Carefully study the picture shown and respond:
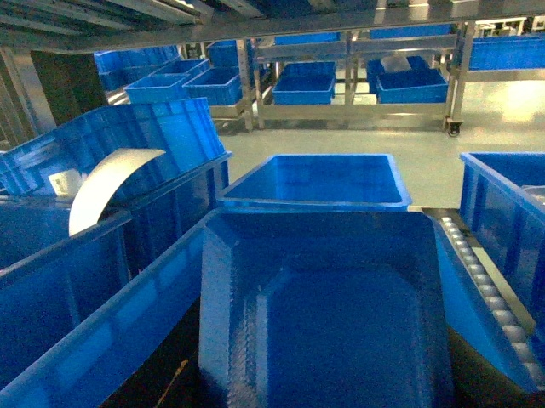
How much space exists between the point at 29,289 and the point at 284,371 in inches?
17.25

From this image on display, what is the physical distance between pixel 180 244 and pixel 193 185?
38.4 cm

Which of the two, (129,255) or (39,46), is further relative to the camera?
(39,46)

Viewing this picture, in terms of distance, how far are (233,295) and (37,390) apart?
0.24 m

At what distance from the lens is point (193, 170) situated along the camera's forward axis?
2.556 feet

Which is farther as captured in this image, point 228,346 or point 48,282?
point 48,282

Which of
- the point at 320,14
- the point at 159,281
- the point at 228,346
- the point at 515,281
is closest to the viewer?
the point at 228,346

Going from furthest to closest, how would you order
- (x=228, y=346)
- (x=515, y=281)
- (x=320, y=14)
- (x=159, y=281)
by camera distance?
(x=320, y=14) > (x=515, y=281) > (x=159, y=281) > (x=228, y=346)

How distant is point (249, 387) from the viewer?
6.0cm

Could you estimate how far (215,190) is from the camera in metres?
0.89

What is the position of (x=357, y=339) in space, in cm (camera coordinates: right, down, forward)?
(1.4, 2.3, 6.2)

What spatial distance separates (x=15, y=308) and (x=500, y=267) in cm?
73.8

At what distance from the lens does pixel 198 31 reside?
0.80 metres

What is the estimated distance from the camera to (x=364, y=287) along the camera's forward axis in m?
0.06

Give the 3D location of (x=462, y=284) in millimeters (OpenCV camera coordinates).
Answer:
(168, 67, 316)

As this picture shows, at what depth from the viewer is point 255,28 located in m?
0.76

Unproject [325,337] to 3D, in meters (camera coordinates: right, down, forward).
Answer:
(0.008, 0.023, 0.063)

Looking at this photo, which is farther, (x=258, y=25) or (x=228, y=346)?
(x=258, y=25)

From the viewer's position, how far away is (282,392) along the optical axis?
0.06m

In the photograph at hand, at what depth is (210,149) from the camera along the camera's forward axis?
0.89 m

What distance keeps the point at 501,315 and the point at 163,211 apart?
2.004 ft

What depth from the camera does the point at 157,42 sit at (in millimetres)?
834

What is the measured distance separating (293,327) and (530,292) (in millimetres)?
592
